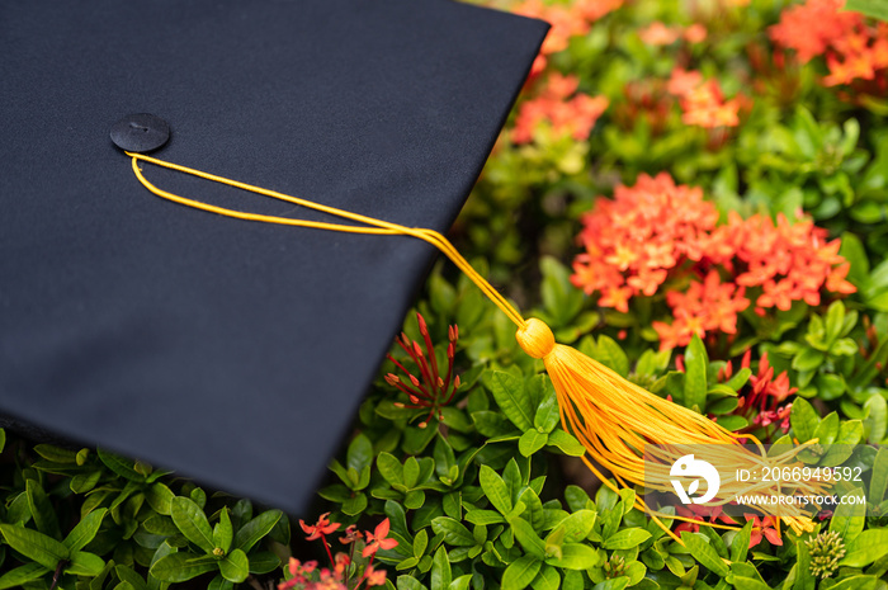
Roughly how far is the small red flower located at (429,373) from the cap button located at (140,132) in the actual scene? -> 0.157 metres
Between the orange flower cluster located at (700,259) and the yellow tassel located at (570,376), how far is it? -> 0.110 metres
Need depth of the small red flower located at (429,373) from the camera. -> 0.350 metres
Range to the orange flower cluster located at (700,259)? -> 0.380 metres
Which is nearer to us in this shot, the cap button located at (140,132) or the spot at (265,438)? -> The spot at (265,438)
How far off is the green leaf located at (695,374) from the spot at (34,144)? -> 0.288 metres
Which of the spot at (504,217) and the spot at (34,144) is at the front, depth-wise? -> The spot at (34,144)
